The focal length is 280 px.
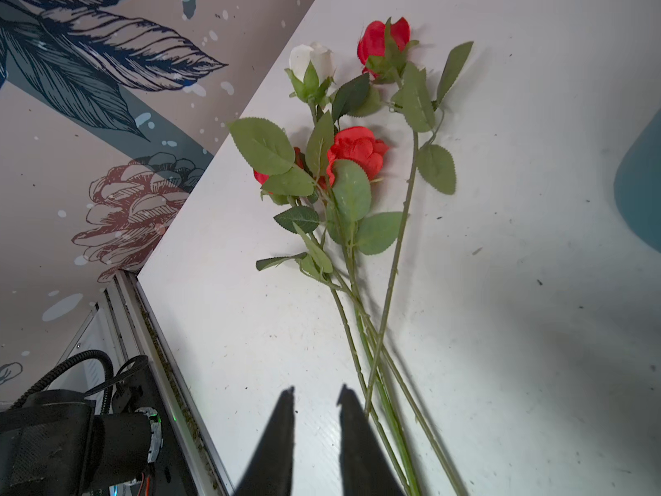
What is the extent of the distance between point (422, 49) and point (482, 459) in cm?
37.0

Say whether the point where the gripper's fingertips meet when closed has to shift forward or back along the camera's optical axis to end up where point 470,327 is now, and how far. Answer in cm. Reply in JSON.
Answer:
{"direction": "forward", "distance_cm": 11.6}

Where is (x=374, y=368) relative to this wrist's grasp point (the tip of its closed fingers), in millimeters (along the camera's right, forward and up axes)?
(40, 130, -40)

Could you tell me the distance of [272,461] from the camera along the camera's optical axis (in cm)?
6.4

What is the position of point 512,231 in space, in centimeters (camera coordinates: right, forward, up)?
(13.8, 22.0, 1.2)

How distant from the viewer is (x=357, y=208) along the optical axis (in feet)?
0.871

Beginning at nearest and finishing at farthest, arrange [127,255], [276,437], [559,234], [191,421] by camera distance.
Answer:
[276,437]
[559,234]
[191,421]
[127,255]

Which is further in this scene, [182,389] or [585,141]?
[182,389]

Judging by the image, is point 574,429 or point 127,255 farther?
point 127,255

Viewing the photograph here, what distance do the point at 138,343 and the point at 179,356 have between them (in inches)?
4.31

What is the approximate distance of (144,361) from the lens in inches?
13.96

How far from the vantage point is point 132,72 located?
1.349ft

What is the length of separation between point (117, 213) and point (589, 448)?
62.9 centimetres

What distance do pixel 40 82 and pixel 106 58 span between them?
0.088 meters

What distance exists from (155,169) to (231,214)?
21.6 centimetres

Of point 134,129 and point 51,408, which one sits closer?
point 51,408

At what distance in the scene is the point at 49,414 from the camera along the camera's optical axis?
8.85 inches

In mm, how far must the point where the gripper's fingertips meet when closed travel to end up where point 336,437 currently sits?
166

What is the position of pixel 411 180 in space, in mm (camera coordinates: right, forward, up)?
(76, 269, 60)

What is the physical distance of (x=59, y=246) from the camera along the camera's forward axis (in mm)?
436

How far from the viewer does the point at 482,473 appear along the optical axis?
182mm

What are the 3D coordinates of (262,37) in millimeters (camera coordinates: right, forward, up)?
(-131, 519, 376)

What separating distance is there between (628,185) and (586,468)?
0.152 metres

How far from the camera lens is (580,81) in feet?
0.763

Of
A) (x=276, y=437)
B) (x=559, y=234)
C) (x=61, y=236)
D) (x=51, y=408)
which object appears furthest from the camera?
(x=61, y=236)

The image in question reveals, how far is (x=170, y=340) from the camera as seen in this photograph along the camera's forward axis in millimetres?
371

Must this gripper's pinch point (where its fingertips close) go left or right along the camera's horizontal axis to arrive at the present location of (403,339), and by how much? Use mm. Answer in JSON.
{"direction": "right", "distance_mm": 65}
